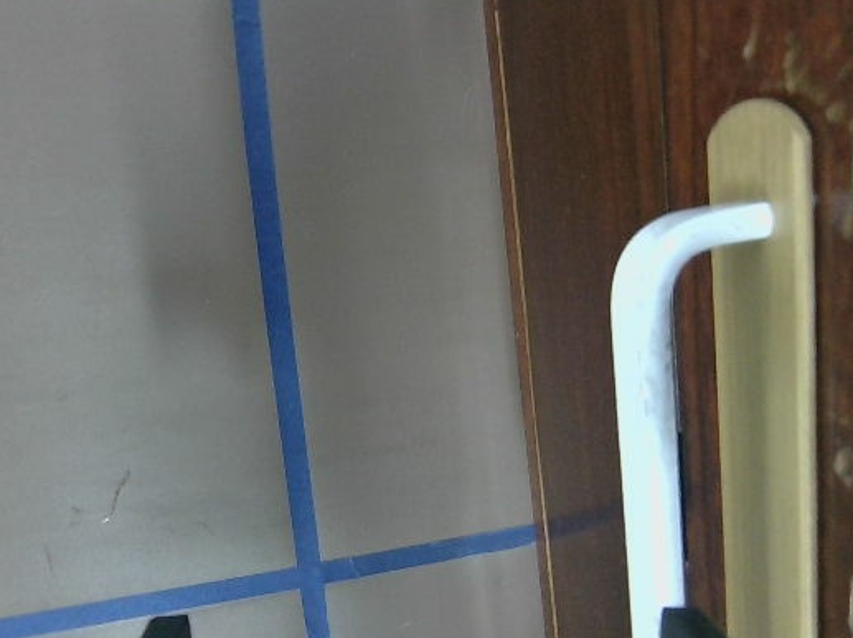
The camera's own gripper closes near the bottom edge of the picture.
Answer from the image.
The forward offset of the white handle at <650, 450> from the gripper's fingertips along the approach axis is 1 cm.
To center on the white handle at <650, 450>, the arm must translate right.
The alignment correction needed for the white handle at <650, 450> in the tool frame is 5 cm to the right and 4 cm up.
